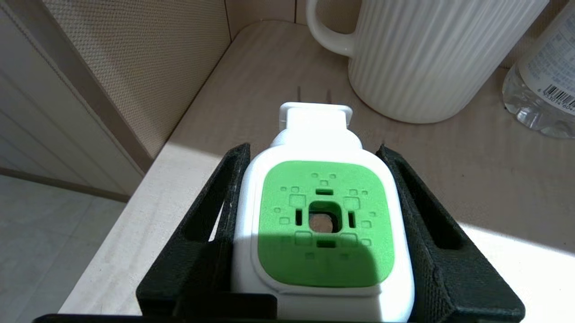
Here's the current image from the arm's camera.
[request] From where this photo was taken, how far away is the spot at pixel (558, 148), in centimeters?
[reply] 19.2 cm
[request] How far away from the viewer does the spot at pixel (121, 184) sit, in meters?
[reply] 0.856 m
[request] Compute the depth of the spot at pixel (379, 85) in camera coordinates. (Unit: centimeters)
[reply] 18.5 cm
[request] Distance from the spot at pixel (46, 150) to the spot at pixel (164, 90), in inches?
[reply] 32.1 in
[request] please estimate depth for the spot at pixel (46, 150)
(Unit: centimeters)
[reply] 76.5 cm
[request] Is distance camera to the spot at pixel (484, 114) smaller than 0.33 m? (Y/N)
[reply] Y
